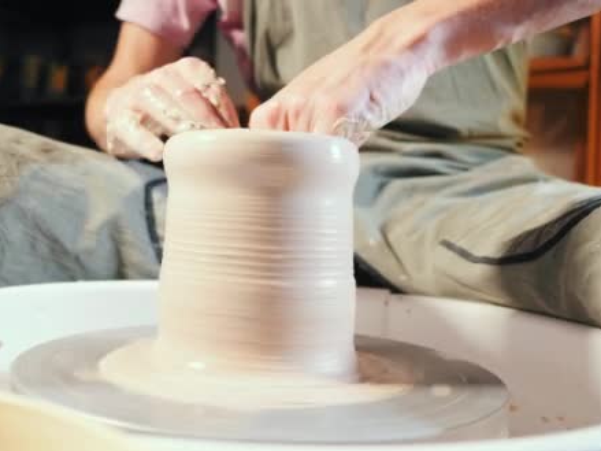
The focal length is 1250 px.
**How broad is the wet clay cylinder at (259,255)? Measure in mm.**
127 millimeters

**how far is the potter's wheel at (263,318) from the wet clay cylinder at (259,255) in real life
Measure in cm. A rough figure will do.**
4 centimeters

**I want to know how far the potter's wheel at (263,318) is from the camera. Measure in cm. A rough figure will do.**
84 centimeters

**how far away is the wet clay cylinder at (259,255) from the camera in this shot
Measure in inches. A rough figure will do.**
33 inches

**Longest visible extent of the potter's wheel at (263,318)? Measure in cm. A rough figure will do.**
33 centimeters

